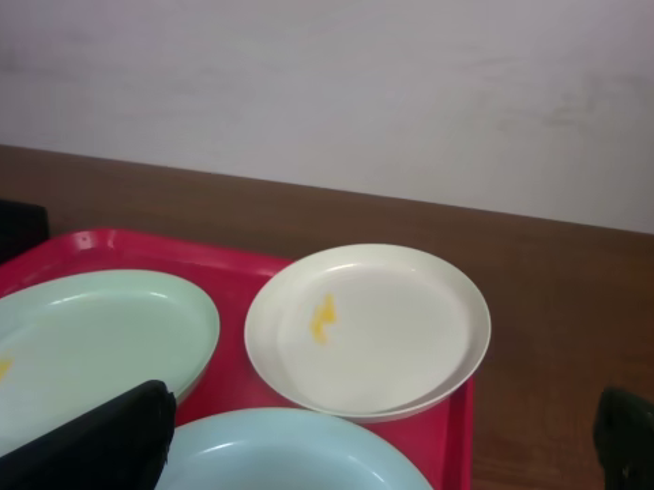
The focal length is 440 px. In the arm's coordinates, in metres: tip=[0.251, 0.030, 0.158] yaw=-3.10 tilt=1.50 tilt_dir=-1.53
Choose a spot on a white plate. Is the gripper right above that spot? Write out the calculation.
White plate: pixel (367, 328)
Where the gripper would land: below the picture
Gap right in the picture ≈ -0.002 m
Gap up in the picture ≈ 0.214 m
Picture right, in the arm's axes = (cos(yaw), sin(yaw)) = (cos(-3.10), sin(-3.10)) = (-0.999, -0.042)
Picture up, in the arm's axes = (-sin(yaw), cos(yaw)) = (0.042, -0.999)
Move = gap right · picture right + gap up · picture up = -0.002 · (-0.999, -0.042) + 0.214 · (0.042, -0.999) = (0.011, -0.214) m
New position = tip + move = (0.251, 0.030) + (0.011, -0.214) = (0.262, -0.184) m
Distance to move = √(0.011² + (-0.214)²) = 0.214 m
Lined up (within 0.02 m)? 0.214 ≥ 0.02, so no
